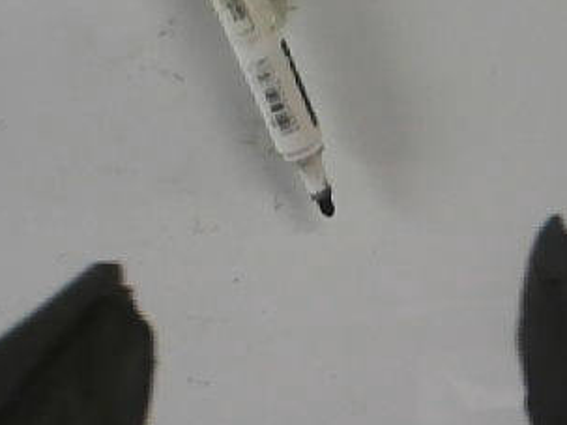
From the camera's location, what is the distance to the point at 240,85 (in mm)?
286

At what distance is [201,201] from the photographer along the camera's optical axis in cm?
30.1

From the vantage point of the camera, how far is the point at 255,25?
0.253 metres

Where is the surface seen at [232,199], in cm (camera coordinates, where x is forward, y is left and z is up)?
(30.1, 1.6, 0.4)

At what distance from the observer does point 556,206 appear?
0.300 meters

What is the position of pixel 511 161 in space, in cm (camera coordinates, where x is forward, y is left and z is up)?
(29.4, -7.4, 1.6)

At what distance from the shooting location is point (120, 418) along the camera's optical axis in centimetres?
11.2

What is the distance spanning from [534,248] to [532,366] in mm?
15

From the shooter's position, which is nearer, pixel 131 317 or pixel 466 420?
pixel 131 317

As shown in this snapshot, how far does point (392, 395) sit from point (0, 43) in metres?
0.176

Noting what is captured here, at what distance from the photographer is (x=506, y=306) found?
0.314 m

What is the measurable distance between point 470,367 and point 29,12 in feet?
0.617

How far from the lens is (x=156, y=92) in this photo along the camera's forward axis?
28.7cm

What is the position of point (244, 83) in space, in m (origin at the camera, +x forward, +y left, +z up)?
(0.285, 0.012, 0.040)

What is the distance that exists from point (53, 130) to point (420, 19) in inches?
4.72

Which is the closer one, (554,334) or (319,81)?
(554,334)

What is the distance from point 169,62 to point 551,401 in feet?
0.654

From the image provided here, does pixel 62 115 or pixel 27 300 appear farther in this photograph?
pixel 27 300

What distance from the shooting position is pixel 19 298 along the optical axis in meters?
0.316

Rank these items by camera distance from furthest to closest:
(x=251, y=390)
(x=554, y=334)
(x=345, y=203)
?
(x=251, y=390) > (x=345, y=203) > (x=554, y=334)

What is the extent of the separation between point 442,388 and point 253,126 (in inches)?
4.58

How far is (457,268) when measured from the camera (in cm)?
30.9

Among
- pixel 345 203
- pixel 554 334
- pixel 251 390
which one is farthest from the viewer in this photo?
pixel 251 390
